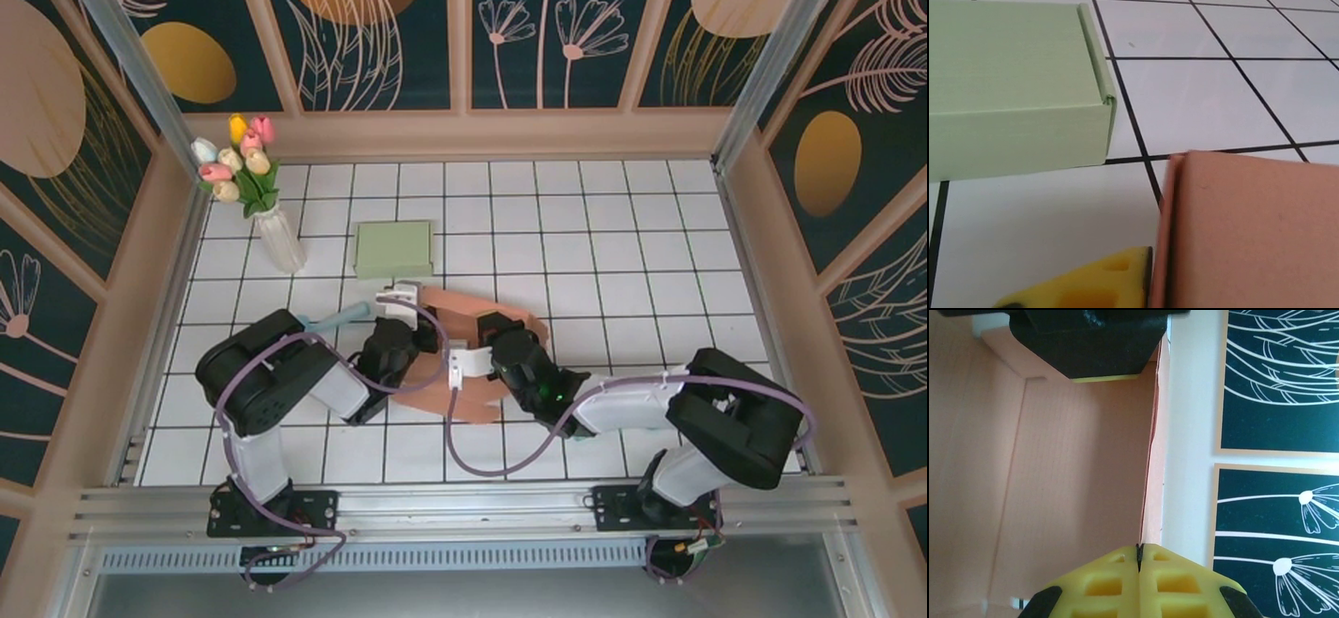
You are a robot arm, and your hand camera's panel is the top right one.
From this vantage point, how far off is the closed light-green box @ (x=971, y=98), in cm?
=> Approx. 16.3 centimeters.
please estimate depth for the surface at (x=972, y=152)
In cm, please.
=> Approx. 17.2 centimeters.
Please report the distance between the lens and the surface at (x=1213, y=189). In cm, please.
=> Approx. 7.0 centimeters.
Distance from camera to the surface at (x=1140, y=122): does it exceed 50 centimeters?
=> No.
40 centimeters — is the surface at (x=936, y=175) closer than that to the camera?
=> Yes.
